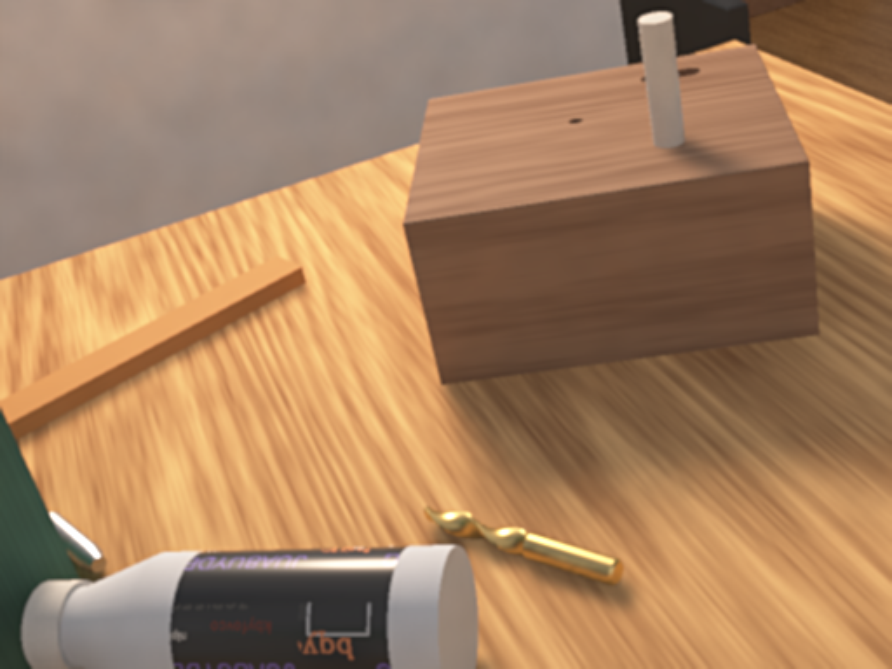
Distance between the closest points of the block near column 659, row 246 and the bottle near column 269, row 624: 14.3 cm
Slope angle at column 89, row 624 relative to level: 47°
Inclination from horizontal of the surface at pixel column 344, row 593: 22°
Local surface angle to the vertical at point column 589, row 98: 90°
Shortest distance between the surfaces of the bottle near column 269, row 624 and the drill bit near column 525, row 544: 3.3 cm
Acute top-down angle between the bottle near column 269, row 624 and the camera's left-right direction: 11°
